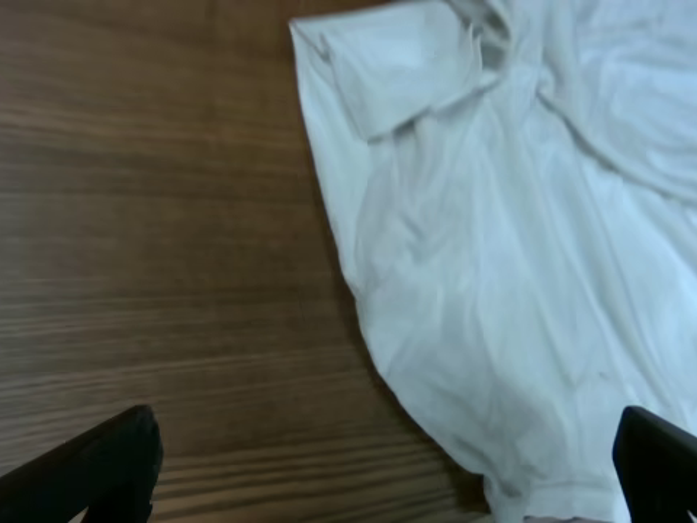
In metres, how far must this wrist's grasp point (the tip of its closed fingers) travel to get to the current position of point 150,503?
0.049

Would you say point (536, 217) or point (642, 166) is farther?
point (642, 166)

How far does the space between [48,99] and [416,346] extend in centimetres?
18.4

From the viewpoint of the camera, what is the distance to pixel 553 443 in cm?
26.3

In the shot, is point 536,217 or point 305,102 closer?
point 305,102

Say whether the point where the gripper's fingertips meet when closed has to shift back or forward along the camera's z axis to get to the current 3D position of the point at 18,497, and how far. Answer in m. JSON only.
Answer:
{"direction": "back", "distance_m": 0.030}

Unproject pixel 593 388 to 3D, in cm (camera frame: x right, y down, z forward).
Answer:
(15.2, 7.9, 27.9)

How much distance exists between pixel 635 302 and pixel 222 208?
26.9 cm

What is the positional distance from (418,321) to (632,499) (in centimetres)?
15.4

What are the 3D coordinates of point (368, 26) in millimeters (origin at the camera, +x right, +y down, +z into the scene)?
(10, -120, 240)

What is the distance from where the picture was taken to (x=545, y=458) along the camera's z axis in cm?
25.9

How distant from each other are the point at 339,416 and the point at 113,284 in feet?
0.356

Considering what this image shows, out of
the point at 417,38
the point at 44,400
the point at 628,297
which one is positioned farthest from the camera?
the point at 628,297

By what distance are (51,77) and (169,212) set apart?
2.51 inches

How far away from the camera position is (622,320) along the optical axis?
11.56 inches

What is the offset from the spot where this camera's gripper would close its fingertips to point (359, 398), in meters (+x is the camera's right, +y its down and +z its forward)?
(-0.002, 0.030, 0.125)

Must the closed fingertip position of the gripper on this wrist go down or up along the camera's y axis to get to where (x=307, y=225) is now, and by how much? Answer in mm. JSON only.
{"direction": "up", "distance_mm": 50}

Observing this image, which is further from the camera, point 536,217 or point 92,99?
point 536,217

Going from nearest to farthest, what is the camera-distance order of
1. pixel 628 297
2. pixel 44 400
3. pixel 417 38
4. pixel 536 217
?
pixel 44 400, pixel 417 38, pixel 536 217, pixel 628 297

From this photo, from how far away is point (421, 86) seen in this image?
24.9 cm

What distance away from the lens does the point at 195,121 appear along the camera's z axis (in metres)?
0.204

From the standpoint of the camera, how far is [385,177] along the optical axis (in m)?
0.236

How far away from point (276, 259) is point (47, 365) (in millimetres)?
91

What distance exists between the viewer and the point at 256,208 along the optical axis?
21.0cm

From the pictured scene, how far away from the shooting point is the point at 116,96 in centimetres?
19.4

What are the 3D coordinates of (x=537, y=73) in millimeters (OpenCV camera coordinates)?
(118, -118, 284)

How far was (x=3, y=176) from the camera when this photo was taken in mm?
177
